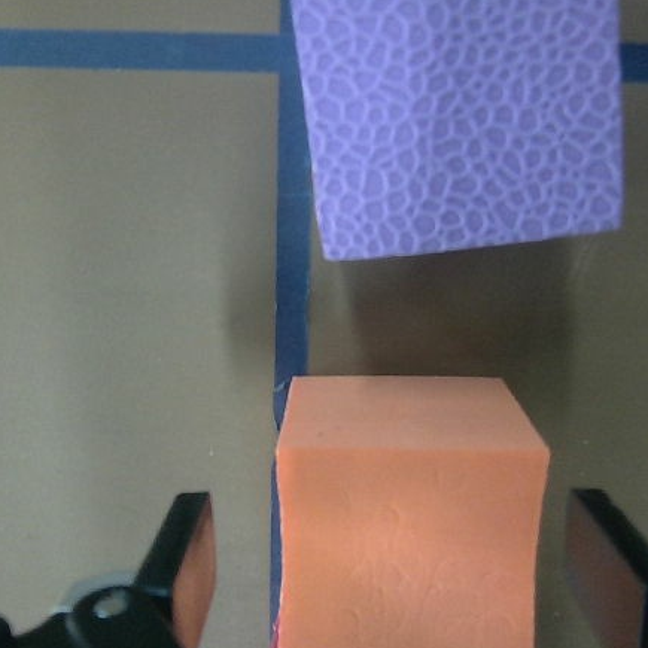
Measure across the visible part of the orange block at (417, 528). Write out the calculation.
Actual size ≈ 5.6 cm
Opposite edges: (281, 525), (536, 532)
Size in the image = √((536 − 281)² + (532 − 525)²) = 255 px
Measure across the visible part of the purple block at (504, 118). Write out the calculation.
Actual size ≈ 5.7 cm
Opposite edges: (309, 125), (620, 114)
Size in the image = √((620 − 309)² + (125 − 114)²) = 311 px
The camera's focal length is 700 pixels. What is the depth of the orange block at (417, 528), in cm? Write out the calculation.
Depth = focal length × actual size / size in the image = 700 × 5.6 / 255 = 15.4 cm
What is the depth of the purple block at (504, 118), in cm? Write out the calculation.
Depth = focal length × actual size / size in the image = 700 × 5.7 / 311 = 12.8 cm
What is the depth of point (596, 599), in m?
0.132
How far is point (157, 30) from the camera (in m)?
0.191
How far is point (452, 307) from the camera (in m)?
0.205
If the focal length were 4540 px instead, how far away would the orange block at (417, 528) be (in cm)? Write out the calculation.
Depth = focal length × actual size / size in the image = 4540 × 5.6 / 255 = 99.7 cm
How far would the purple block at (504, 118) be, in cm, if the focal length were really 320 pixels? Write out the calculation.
Depth = focal length × actual size / size in the image = 320 × 5.7 / 311 = 5.9 cm
